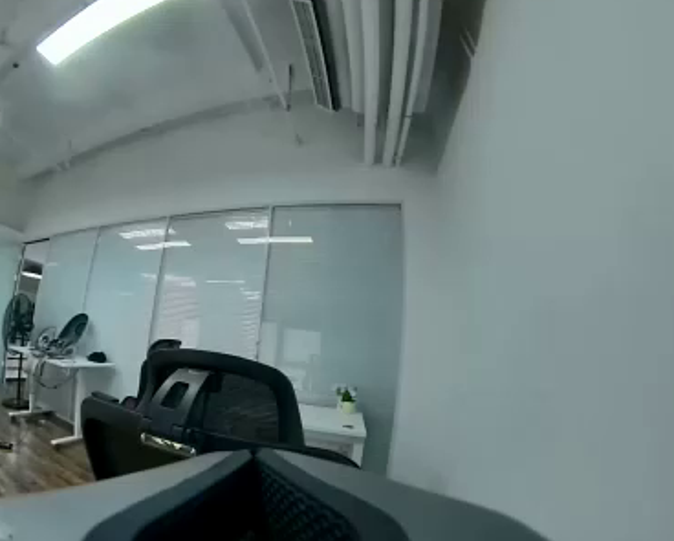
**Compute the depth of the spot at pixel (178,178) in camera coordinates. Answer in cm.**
247.4 cm

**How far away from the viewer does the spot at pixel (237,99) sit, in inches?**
87.7 in

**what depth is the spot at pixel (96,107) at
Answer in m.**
2.034 m

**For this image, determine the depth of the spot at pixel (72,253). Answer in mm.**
2386 mm

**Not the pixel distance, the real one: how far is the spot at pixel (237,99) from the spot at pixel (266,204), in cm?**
100.5 cm

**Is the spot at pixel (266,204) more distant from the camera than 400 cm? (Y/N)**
N

